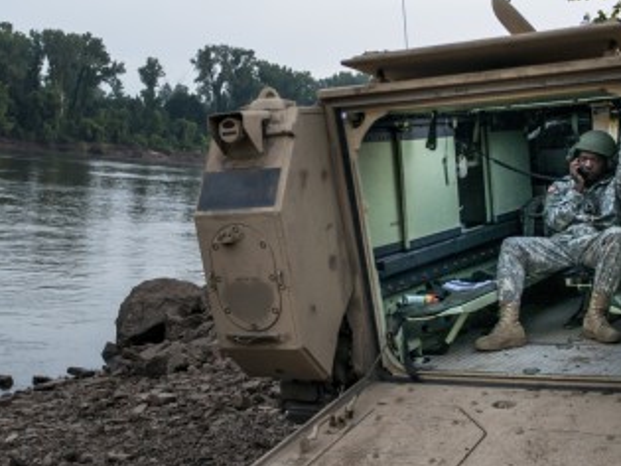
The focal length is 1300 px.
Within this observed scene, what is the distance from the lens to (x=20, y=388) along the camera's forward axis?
1381 centimetres

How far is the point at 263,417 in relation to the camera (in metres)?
8.73

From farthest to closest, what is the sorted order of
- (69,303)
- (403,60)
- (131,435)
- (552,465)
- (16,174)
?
1. (16,174)
2. (69,303)
3. (131,435)
4. (403,60)
5. (552,465)

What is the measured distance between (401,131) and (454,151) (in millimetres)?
881

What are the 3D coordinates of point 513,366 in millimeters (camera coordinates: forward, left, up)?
(6727, -1051, -689)

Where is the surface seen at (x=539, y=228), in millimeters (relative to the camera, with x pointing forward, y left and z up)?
(8873, -1559, 33)

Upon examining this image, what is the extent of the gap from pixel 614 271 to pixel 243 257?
6.78ft

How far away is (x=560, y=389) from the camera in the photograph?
248 inches

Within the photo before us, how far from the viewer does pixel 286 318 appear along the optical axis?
639 centimetres

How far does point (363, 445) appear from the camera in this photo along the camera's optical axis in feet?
19.6

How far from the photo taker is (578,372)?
254 inches

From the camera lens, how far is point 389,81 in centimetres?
675

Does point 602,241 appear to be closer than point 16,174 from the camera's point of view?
Yes

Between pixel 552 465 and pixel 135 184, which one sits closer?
pixel 552 465

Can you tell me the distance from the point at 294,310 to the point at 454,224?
2231 mm

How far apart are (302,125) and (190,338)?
290 inches

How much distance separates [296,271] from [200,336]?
7.34 meters

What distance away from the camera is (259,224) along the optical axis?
20.7 ft

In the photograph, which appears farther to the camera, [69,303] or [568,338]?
[69,303]

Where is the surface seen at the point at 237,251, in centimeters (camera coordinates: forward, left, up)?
(640, 36, -9)

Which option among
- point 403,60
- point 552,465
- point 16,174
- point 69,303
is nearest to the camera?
point 552,465

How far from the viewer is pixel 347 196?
6.86m

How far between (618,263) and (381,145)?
1488 millimetres
